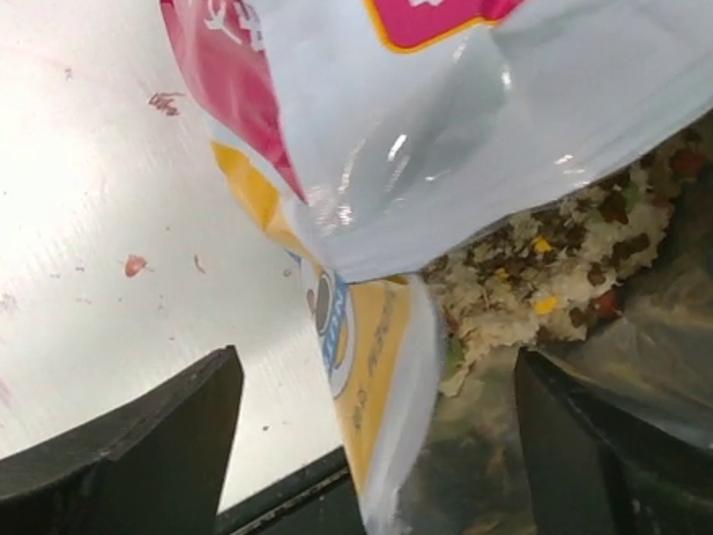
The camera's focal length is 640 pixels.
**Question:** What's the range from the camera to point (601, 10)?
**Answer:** About 4.8 in.

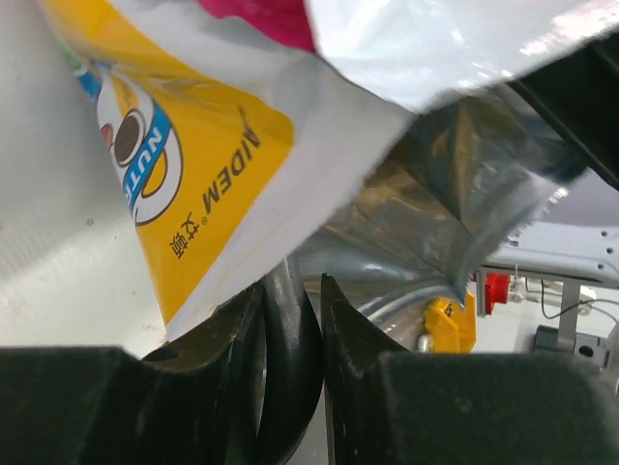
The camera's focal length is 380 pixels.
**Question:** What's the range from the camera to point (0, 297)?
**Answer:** About 8.5 in.

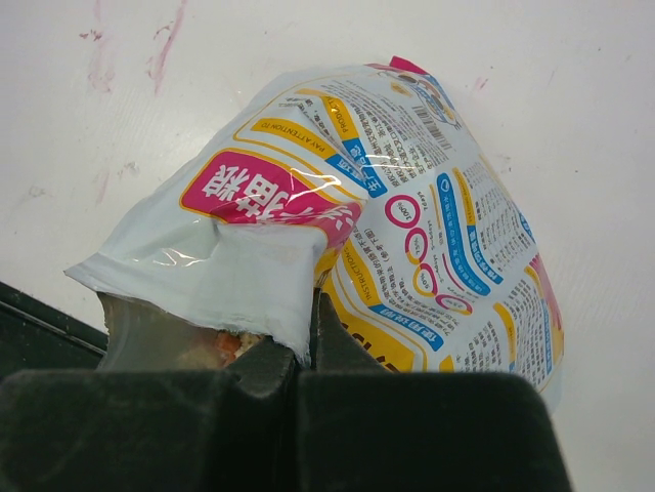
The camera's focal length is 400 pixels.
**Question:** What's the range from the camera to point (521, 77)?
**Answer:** About 15.3 in.

